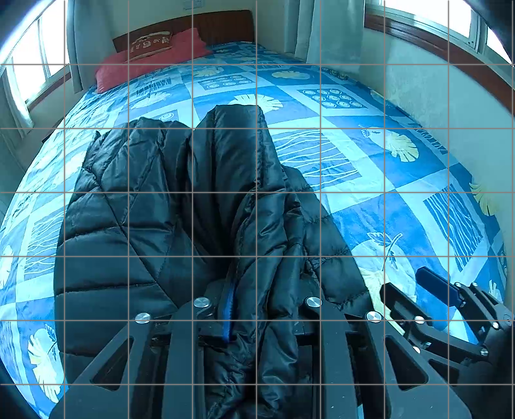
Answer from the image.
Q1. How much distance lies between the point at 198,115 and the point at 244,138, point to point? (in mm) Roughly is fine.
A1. The distance is about 337 millimetres.

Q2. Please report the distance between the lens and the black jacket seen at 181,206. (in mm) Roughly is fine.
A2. The black jacket seen at 181,206 sits about 158 millimetres away.

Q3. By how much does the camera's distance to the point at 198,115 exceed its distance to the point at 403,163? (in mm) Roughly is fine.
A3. Close to 92 millimetres.

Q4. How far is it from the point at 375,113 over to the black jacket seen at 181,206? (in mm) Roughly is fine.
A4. Just about 548 millimetres.

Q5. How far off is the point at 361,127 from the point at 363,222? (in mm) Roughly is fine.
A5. 265 millimetres or so.

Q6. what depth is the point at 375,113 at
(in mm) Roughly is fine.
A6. Its depth is about 427 millimetres.

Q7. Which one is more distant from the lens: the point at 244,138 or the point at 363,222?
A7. I think the point at 363,222.

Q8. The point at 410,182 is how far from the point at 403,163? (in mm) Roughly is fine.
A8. My estimate is 54 millimetres.

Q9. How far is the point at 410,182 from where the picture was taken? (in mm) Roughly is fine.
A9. Estimated at 275 millimetres.

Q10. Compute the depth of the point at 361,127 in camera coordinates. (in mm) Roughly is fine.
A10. I'd say 369 millimetres.

